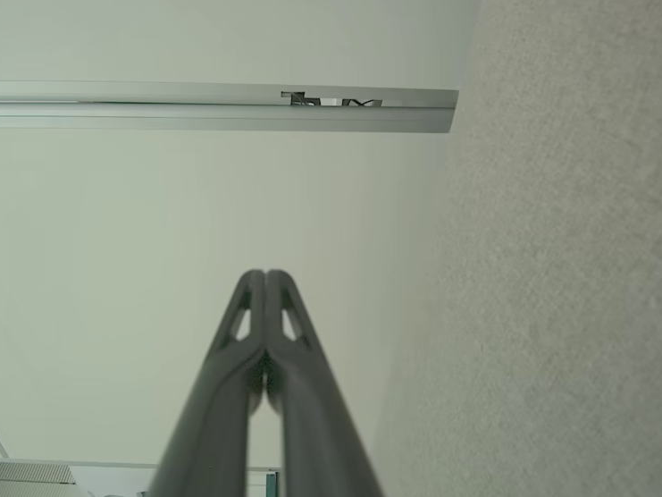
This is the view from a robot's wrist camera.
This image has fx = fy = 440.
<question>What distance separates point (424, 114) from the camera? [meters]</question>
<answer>0.680</answer>
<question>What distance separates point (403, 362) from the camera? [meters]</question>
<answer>0.471</answer>
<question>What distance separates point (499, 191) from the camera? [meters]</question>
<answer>0.282</answer>
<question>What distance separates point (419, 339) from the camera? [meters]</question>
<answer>0.426</answer>
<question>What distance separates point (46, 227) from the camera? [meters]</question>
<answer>0.720</answer>
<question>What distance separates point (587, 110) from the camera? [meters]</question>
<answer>0.208</answer>
